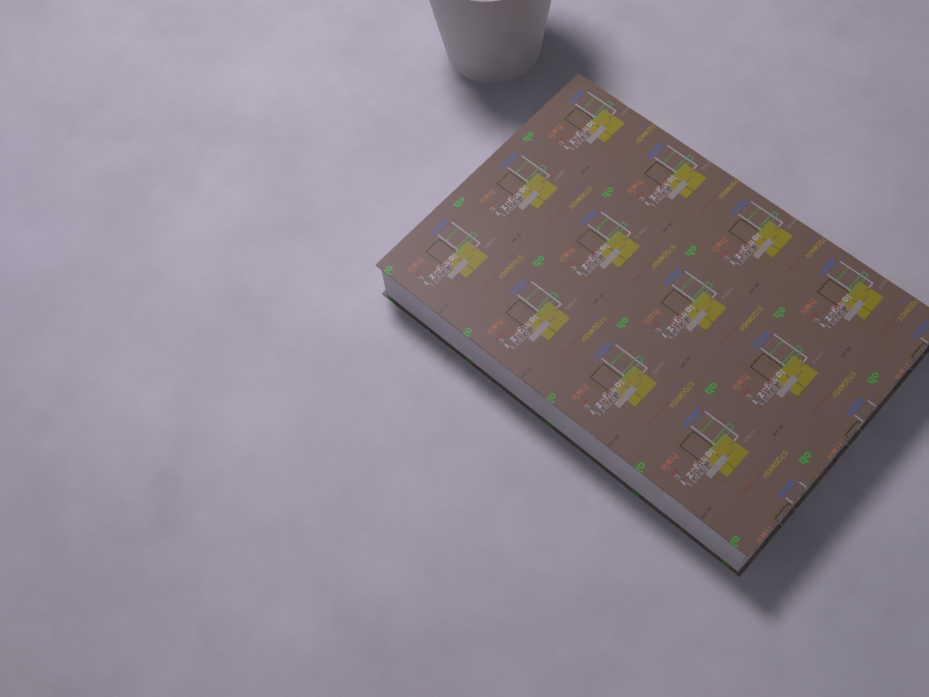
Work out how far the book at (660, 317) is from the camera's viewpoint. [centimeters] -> 68.5
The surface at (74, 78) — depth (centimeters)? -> 81.8
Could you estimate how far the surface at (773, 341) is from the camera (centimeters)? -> 67.6
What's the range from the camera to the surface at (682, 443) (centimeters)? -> 65.3
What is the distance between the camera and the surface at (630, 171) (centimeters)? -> 72.7
